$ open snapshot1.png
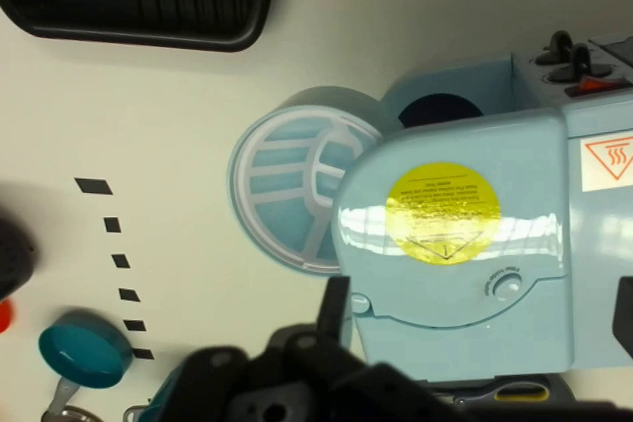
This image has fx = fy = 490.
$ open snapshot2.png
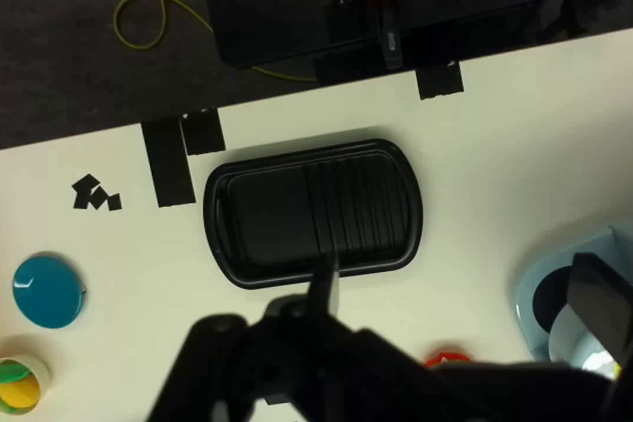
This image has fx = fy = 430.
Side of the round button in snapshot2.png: left.
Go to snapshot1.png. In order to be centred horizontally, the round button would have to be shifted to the left.
